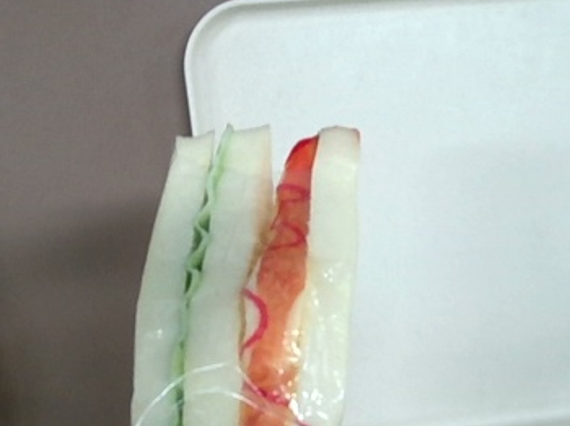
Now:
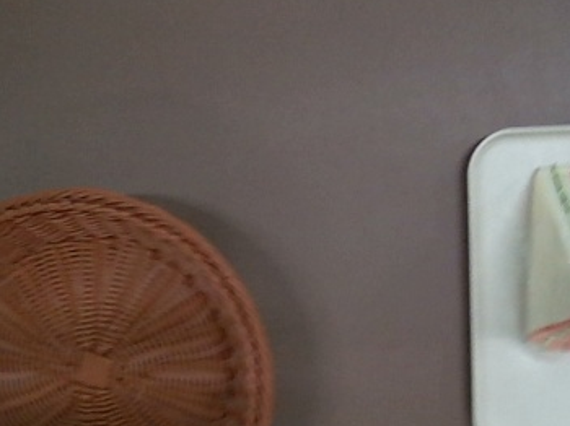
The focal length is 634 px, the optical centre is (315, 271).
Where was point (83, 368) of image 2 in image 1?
out of view
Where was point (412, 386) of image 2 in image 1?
hidden
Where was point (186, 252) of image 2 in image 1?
out of view
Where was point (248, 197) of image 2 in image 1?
out of view
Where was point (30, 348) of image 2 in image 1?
out of view
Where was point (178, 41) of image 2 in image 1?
out of view
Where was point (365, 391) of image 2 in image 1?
[74, 398]
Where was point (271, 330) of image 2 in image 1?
out of view
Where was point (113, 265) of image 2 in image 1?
out of view
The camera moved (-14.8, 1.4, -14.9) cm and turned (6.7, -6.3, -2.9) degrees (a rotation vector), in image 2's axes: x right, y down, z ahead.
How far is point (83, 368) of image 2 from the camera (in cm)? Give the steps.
In image 1: out of view, so can't triangulate
Depth by eye ≈ 51.6 cm
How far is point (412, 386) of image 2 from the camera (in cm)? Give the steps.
In image 1: hidden, so can't triangulate
Depth by eye ≈ 52.4 cm
